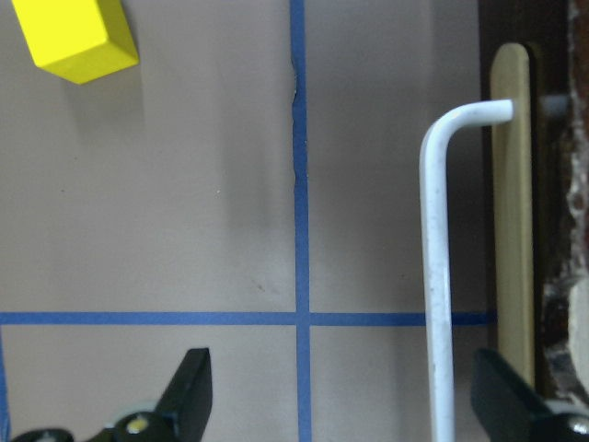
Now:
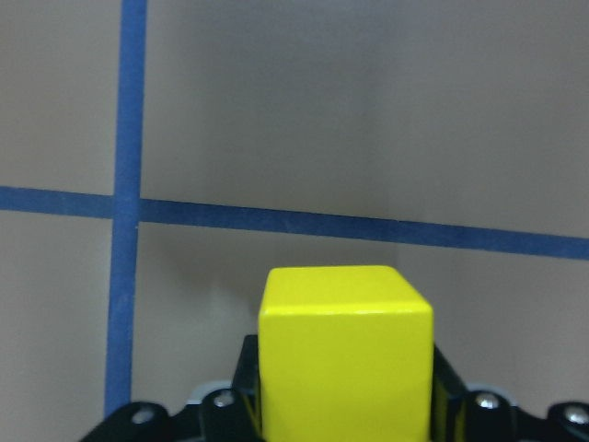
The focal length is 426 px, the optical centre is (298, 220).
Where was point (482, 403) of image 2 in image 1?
on the gripper
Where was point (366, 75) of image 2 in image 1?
out of view
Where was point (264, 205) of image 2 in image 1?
out of view
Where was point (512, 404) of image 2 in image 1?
on the gripper
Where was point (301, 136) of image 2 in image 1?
out of view
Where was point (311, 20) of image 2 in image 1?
out of view
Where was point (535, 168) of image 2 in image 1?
out of view
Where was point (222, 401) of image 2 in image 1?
on the gripper
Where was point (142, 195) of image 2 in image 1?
out of view
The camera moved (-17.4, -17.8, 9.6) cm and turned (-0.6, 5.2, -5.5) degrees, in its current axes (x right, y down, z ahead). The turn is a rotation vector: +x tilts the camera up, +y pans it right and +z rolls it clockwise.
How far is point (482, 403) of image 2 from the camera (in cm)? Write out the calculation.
Match in image 1: it moves with the camera, so can't triangulate
Depth by eye: about 10.9 cm
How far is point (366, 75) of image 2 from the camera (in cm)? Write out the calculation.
Match in image 1: out of view, so can't triangulate
Depth by eye: about 18.7 cm
